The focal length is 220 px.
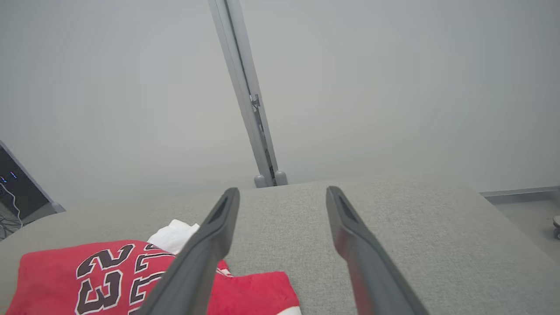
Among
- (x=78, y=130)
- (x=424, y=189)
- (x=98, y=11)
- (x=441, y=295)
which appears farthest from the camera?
(x=78, y=130)

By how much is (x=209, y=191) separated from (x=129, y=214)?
0.36 meters

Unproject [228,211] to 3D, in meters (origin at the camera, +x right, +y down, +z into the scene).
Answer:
(-0.021, 0.023, 0.093)

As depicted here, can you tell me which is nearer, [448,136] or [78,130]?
[448,136]

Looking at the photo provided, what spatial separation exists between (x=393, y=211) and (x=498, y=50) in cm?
54.1

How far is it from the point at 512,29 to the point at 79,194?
151.9 cm

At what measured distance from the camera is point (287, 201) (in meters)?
0.40

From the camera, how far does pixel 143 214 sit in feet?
1.48

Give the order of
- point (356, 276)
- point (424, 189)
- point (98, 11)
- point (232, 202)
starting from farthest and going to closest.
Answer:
point (98, 11)
point (424, 189)
point (232, 202)
point (356, 276)

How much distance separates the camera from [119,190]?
0.86m

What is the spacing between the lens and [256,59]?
1.922 feet

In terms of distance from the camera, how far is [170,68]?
23.91 inches

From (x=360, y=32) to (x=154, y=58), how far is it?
0.55 metres

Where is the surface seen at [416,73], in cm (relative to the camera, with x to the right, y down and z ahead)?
(36.1, -22.2, 56.0)

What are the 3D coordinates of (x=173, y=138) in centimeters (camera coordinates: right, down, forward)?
(-34.6, -6.5, 71.8)

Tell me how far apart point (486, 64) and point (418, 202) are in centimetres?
47.4

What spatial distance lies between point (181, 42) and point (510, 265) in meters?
0.75

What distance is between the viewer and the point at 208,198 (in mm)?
470

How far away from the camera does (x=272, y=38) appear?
55.6cm

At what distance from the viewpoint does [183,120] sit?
68.3 cm

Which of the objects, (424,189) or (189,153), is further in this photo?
(189,153)

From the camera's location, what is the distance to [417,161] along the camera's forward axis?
2.251 ft

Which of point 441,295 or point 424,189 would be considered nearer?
point 441,295
